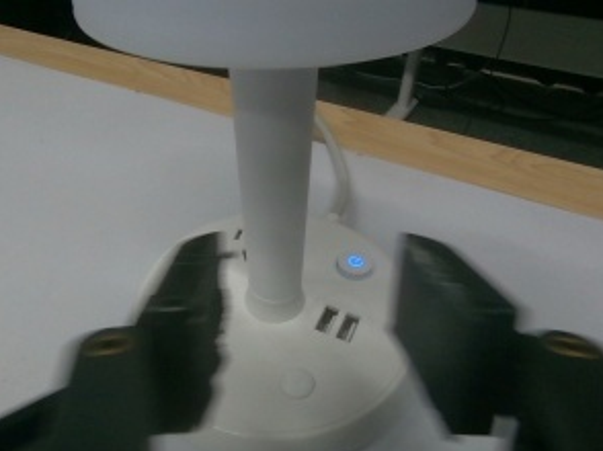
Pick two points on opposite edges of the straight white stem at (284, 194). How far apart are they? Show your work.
True size ≈ 2.1 cm
Edges: (241, 196), (309, 194)
Apparent size = √((309 - 241)² + (196 - 194)²) = 68 px
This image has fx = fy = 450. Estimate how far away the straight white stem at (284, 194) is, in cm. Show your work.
Depth = focal length × true size / apparent size = 450 × 2.1 / 68 = 13.9 cm
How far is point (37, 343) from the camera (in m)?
0.202
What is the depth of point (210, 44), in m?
0.075
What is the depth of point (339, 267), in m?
0.194
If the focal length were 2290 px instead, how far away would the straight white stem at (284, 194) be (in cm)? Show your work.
Depth = focal length × true size / apparent size = 2290 × 2.1 / 68 = 70.7 cm
